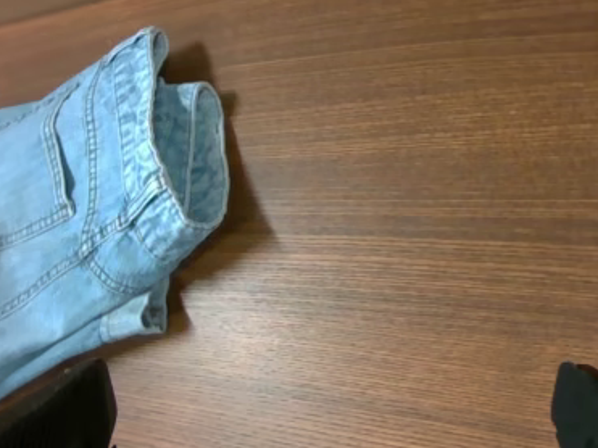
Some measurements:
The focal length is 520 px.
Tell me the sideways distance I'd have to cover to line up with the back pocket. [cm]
26.2cm to the left.

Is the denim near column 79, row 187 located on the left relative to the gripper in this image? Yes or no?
Yes.

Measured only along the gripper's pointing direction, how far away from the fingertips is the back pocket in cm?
29.9cm.

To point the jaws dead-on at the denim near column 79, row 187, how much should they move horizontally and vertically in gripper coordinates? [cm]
19.2cm to the left; 8.0cm down.

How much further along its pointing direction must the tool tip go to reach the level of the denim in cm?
27.0cm.

